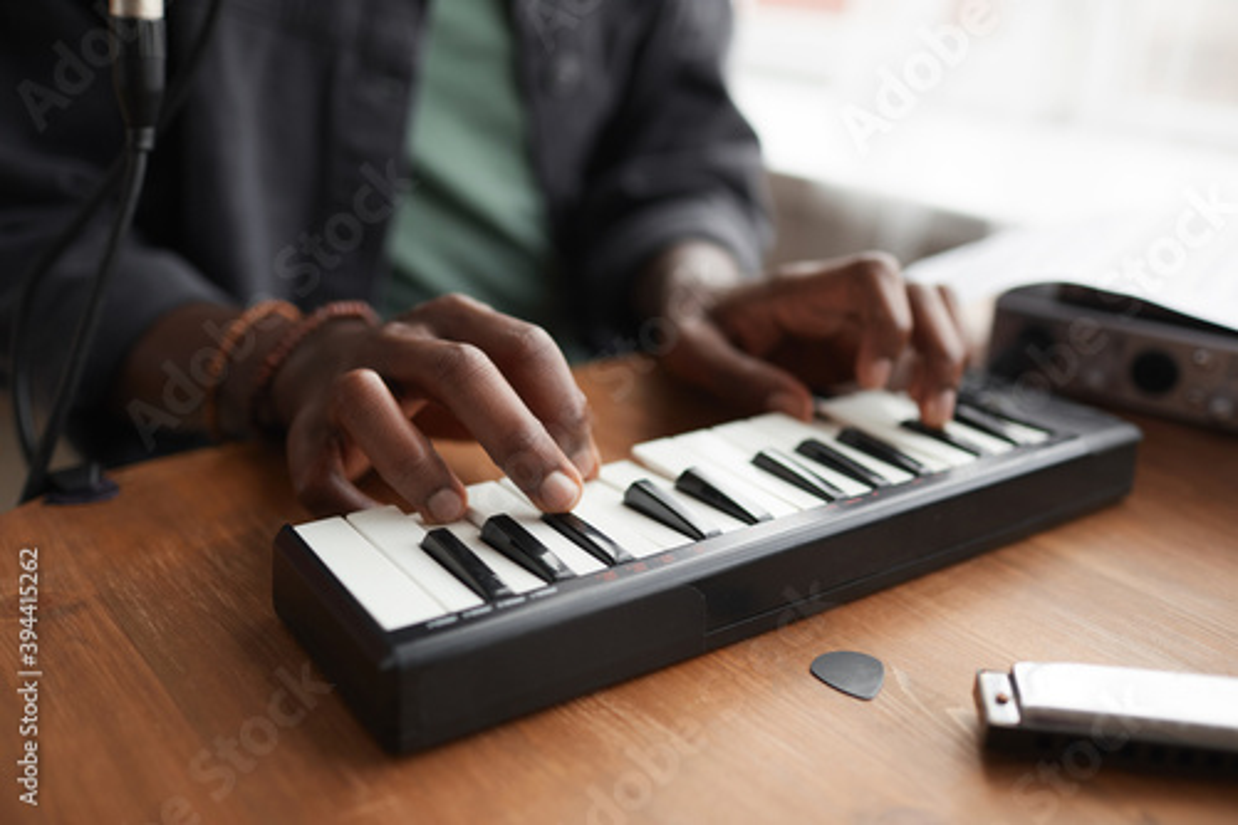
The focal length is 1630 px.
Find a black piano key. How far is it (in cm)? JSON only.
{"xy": [667, 511], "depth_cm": 64.0}
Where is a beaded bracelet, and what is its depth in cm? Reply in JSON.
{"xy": [229, 350], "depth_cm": 80.4}
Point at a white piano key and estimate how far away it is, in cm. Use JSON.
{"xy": [620, 521], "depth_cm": 63.8}
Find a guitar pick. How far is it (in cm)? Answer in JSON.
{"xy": [850, 672], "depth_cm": 61.1}
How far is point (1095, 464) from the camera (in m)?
0.737
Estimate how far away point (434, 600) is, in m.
0.571
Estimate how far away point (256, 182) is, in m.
1.020
